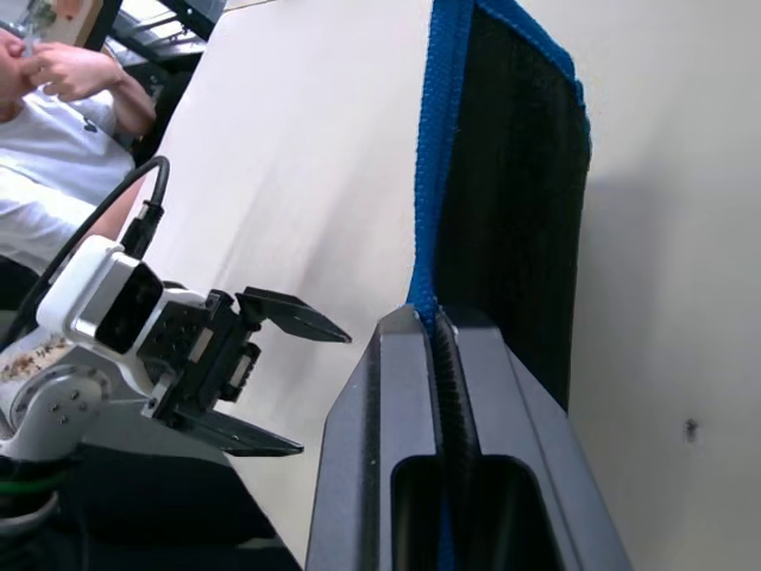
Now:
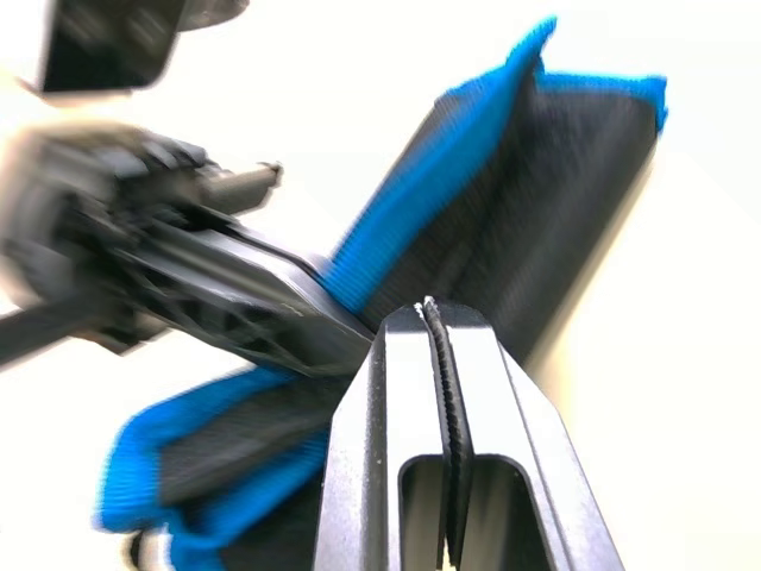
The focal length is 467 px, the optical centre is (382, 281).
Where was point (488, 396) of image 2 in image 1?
on the gripper
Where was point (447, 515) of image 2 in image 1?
on the gripper
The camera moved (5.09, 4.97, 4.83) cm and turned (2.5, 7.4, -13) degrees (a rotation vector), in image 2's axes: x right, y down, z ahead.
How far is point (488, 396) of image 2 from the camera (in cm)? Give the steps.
In image 1: it moves with the camera, so can't triangulate
Depth by eye ≈ 6.5 cm
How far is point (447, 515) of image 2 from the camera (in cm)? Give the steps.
In image 1: it moves with the camera, so can't triangulate
Depth by eye ≈ 6.2 cm
